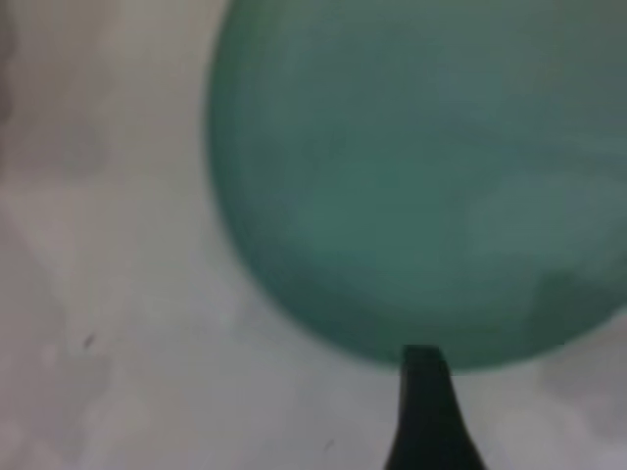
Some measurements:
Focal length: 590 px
Estimate the distance between the camera and the green plate seen at x=421, y=176. Answer in inches. -> 9.9
So how far is pixel x=554, y=198 from pixel x=586, y=192 (inches)? -> 0.4
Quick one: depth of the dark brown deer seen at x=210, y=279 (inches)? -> not in this picture
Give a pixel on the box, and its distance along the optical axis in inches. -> not in view
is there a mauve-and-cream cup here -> no
From the camera, how far is pixel x=43, y=145 (inches)? -> 14.6
